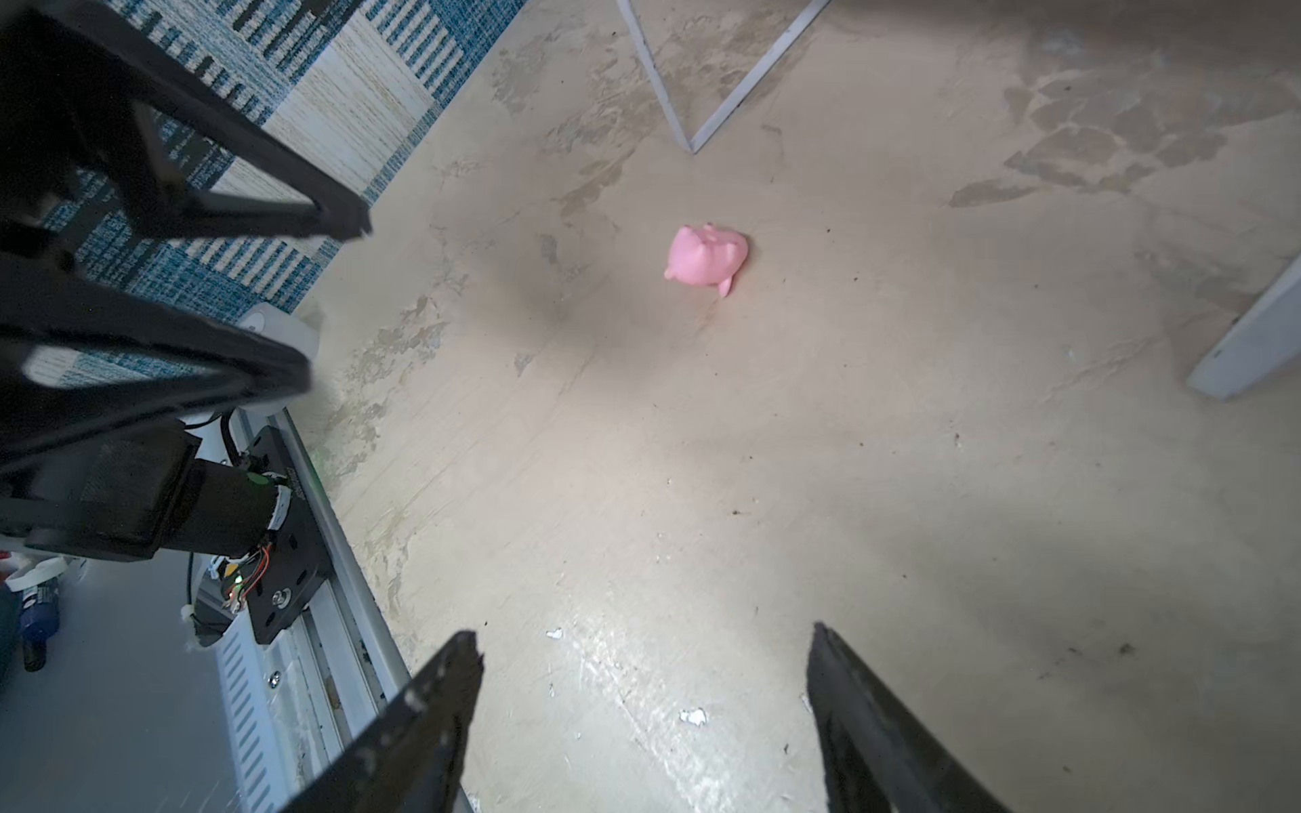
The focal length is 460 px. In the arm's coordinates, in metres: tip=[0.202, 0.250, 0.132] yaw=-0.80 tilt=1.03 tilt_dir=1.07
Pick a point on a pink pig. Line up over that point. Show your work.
Pink pig: at (707, 252)
Where the gripper would land: (767, 659)
Gap right in the image ≈ 0.002 m
Gap up in the image ≈ 0.177 m
Image right, in the arm's axes = (cos(yaw), sin(yaw)) = (cos(-0.80), sin(-0.80)) = (0.697, -0.717)
Image up, in the arm's axes = (-sin(yaw), cos(yaw)) = (0.717, 0.697)
Move = gap right × image right + gap up × image up = 0.002 × (0.697, -0.717) + 0.177 × (0.717, 0.697) = (0.128, 0.122) m
Goal = tip + move = (0.202, 0.250) + (0.128, 0.122) = (0.330, 0.372) m
Length of the move = √(0.128² + 0.122²) = 0.177 m
Lined up already (within 0.02 m)? 0.177 ≥ 0.02, so no
